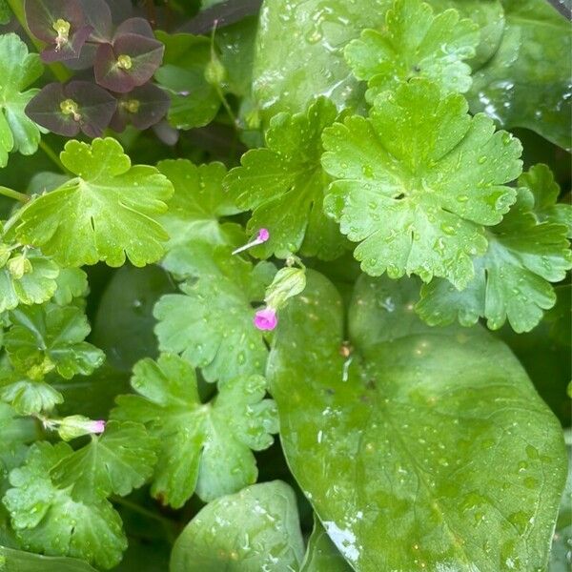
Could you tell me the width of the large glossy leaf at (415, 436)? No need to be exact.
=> 6cm
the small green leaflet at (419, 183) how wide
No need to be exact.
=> 4cm
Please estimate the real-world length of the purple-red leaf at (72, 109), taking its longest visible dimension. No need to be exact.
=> 2cm
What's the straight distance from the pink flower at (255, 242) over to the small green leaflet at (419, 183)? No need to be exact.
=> 4cm
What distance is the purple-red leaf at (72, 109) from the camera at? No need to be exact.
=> 26cm
